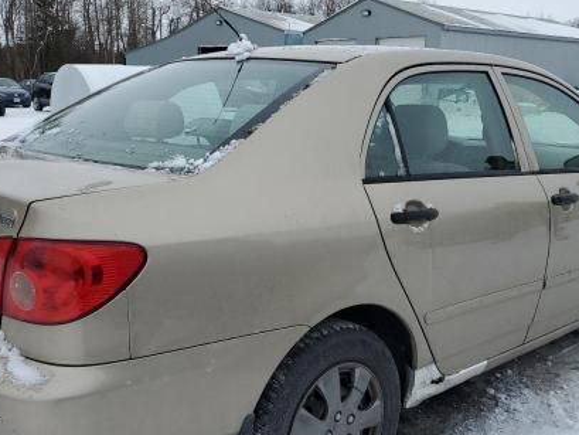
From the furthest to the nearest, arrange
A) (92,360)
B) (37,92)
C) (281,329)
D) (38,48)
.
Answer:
(38,48) → (37,92) → (281,329) → (92,360)

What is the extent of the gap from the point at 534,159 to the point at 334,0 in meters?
76.3

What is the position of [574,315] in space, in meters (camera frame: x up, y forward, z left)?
(-0.49, 3.54, -1.41)

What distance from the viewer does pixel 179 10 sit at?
68.5 meters

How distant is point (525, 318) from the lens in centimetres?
315

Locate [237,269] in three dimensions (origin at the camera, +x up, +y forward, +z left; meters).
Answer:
(-0.15, 2.01, 0.15)

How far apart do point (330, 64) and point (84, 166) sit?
3.20 feet

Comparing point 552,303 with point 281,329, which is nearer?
point 281,329

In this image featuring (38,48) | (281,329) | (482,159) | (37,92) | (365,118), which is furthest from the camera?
(38,48)

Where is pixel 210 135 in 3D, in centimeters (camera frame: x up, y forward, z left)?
(28, 243, 27)

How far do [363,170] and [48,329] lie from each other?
1.16 m

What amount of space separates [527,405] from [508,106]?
56.1 inches

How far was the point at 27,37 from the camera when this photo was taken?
6170cm

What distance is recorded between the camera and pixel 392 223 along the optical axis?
2445 millimetres

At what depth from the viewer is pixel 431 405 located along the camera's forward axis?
3435 millimetres

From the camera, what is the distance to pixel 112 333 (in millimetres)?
1811

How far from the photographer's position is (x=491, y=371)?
3819 mm

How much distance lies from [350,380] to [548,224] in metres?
1.25

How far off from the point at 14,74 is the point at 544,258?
63.5m

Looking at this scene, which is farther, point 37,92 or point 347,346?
point 37,92

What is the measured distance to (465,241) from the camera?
106 inches

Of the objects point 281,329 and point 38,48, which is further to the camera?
point 38,48

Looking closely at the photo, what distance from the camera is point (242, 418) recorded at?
2113 millimetres
